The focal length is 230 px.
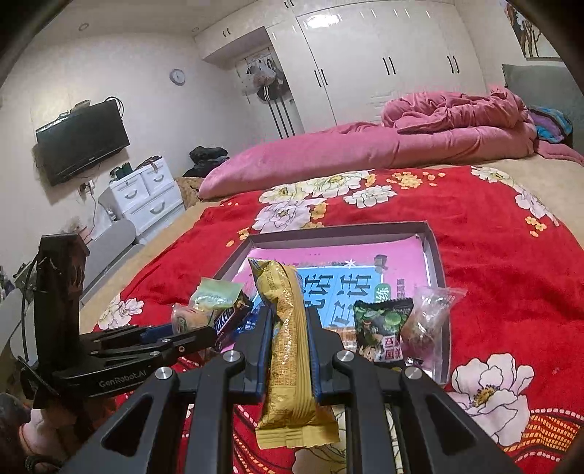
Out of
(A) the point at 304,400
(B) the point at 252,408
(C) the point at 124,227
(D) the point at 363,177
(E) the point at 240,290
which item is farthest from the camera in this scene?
(C) the point at 124,227

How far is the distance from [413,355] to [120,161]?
2107 millimetres

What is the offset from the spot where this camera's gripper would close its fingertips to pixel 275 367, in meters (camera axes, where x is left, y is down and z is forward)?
(0.007, 0.011, -0.043)

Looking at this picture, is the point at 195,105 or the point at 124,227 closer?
the point at 124,227

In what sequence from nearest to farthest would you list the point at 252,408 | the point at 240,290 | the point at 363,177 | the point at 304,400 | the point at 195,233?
the point at 304,400
the point at 252,408
the point at 240,290
the point at 363,177
the point at 195,233

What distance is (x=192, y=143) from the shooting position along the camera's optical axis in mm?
2066

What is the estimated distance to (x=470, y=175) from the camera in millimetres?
345

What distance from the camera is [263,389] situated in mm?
68

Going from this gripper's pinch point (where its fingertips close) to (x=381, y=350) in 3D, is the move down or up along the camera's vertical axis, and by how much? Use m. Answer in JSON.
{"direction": "down", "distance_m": 0.033}

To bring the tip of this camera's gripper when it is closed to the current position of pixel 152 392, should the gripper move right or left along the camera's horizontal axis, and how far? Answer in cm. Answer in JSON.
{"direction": "left", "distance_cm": 4.6}

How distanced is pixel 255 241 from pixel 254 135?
3.323 meters

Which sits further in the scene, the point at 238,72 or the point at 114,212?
the point at 238,72

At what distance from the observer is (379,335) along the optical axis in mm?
147

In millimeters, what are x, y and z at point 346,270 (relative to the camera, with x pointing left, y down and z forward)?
(-75, 20, 286)

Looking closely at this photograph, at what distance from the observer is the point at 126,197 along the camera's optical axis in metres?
1.164

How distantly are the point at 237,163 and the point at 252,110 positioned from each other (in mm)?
2823

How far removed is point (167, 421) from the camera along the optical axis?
47mm

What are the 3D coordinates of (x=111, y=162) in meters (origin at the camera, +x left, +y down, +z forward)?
(1.433, -0.751, 1.266)

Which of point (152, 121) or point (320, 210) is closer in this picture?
point (320, 210)

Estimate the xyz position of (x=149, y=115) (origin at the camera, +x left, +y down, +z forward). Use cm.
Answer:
(134.6, -135.0, 152.3)

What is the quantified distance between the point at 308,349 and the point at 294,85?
2803mm

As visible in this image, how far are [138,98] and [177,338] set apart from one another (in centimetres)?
239.4

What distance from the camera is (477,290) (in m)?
0.180

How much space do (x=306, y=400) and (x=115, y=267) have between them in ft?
4.571

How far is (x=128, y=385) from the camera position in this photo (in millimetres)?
90

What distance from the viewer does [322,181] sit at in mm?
564

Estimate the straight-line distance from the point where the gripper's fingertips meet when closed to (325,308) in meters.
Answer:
0.128
